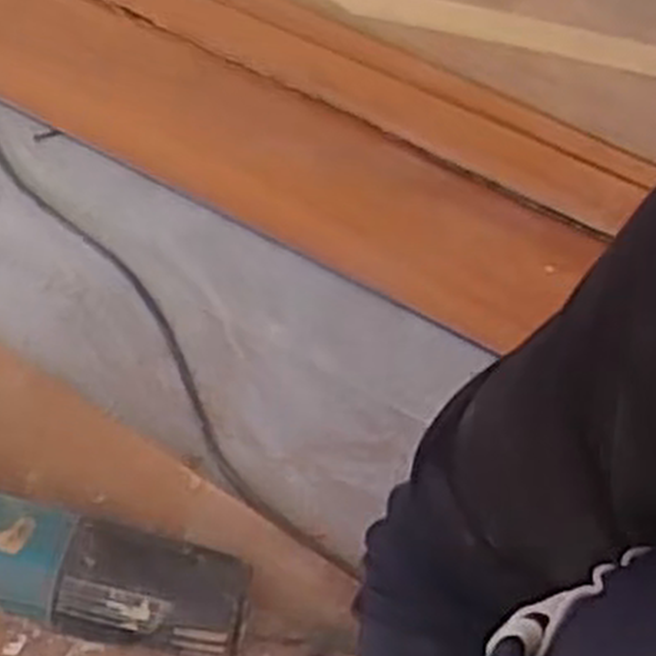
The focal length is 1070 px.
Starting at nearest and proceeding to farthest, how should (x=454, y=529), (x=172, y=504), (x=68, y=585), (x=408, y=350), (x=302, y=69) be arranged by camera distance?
(x=454, y=529) → (x=68, y=585) → (x=172, y=504) → (x=408, y=350) → (x=302, y=69)

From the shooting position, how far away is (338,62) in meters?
0.985

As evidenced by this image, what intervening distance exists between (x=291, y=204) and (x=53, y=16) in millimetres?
348

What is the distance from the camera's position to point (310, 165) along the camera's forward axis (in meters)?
0.892

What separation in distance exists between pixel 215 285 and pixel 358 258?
11.7cm

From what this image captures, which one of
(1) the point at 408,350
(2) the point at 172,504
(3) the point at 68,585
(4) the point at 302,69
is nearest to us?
(3) the point at 68,585

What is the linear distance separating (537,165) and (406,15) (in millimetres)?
243

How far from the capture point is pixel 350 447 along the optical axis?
29.25 inches

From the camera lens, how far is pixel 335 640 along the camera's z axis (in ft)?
1.961

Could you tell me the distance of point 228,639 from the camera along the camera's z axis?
576mm

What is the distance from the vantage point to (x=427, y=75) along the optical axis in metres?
0.978

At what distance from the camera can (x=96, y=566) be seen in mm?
575

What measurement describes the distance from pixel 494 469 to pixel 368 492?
391mm

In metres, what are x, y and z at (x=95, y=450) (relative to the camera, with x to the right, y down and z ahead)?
(-0.152, 0.079, 0.697)

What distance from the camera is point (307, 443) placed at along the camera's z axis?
742 mm

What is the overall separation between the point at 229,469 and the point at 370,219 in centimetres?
25.8

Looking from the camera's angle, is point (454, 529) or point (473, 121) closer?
point (454, 529)

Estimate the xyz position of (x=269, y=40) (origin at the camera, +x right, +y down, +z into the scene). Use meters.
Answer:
(-0.055, -0.272, 1.000)

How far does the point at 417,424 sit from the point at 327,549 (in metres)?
0.124

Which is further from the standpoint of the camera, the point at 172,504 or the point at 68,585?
the point at 172,504

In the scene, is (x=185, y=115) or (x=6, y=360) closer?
(x=6, y=360)

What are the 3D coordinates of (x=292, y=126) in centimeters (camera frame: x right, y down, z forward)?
(-3.1, -17.5, 92.2)

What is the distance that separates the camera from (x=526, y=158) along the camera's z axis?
0.921 metres
